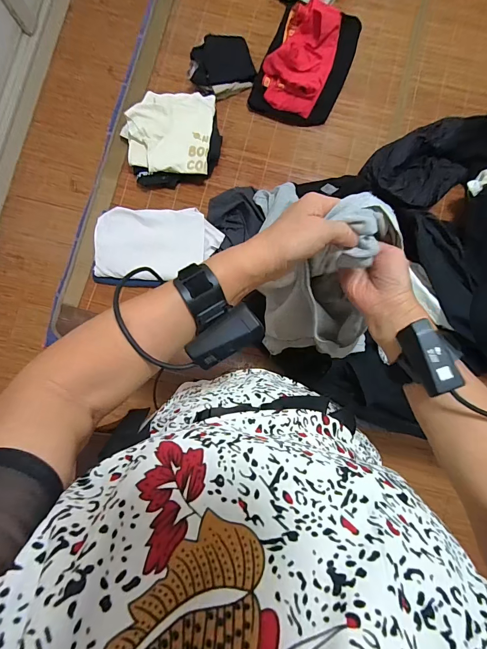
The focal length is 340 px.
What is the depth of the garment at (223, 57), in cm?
93.1
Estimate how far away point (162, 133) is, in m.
0.86
